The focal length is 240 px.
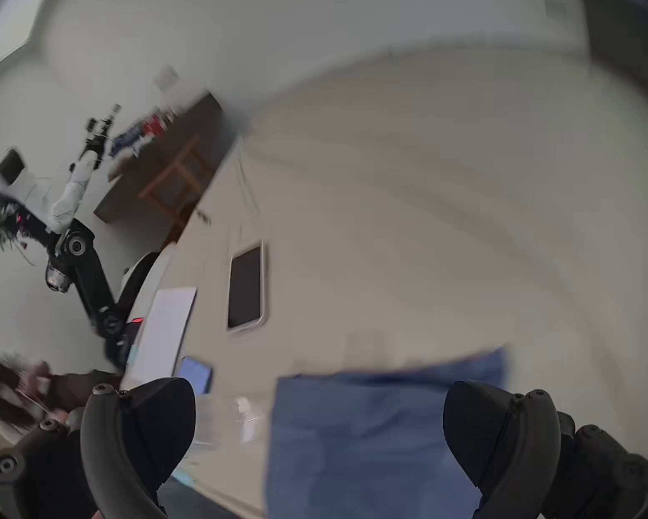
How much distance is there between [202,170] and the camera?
3.541 ft

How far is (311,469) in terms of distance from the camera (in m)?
0.196

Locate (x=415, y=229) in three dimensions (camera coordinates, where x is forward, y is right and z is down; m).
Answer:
(0.339, 0.136, -0.045)

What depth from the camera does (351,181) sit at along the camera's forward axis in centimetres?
47.3

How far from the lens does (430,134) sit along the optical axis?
0.477m

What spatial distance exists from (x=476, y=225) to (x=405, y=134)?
0.330 meters

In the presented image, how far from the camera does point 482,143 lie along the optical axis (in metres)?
0.397

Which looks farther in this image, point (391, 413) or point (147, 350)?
point (147, 350)

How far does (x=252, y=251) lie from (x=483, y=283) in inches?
15.57

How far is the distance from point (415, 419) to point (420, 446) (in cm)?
3.0

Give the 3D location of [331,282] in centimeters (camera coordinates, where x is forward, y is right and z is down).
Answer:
(34.4, 1.1, 3.3)

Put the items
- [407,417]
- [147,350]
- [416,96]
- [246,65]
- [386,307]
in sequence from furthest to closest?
1. [246,65]
2. [416,96]
3. [147,350]
4. [386,307]
5. [407,417]

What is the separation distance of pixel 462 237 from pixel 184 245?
686mm

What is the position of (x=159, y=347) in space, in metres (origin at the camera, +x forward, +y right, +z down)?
(0.398, -0.344, 0.182)

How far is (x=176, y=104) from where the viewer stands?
3.570ft

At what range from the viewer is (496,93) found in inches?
19.84

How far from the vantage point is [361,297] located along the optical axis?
0.311 meters

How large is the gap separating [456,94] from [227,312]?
0.875 m

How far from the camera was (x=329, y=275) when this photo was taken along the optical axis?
1.157 ft

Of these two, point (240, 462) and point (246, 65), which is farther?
point (246, 65)

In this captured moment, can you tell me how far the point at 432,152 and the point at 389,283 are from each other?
31.7 cm

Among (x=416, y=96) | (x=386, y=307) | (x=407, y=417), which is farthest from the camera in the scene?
(x=416, y=96)
